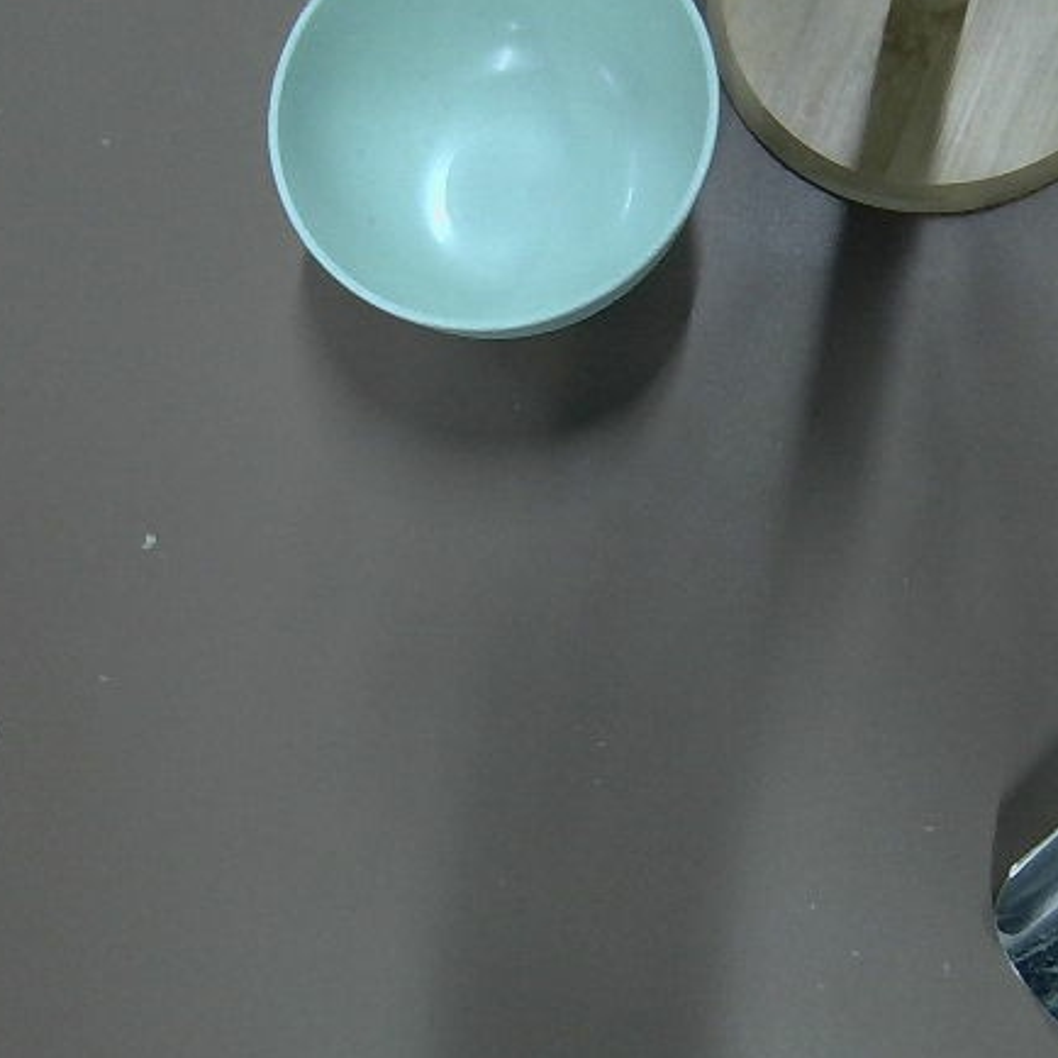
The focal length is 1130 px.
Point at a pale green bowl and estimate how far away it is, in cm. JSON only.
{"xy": [496, 137], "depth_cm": 37.9}
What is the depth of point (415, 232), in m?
0.372
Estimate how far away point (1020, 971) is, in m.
0.335
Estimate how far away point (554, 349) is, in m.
0.378
